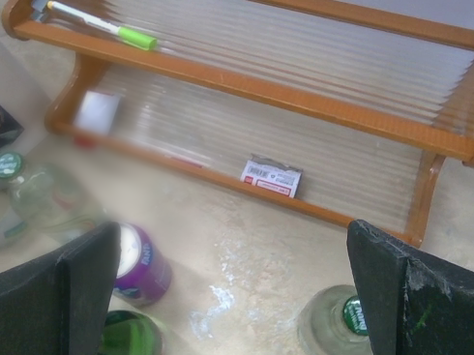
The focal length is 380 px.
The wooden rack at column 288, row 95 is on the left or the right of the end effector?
Right
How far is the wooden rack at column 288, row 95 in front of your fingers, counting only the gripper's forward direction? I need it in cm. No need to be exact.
Approximately 20 centimetres
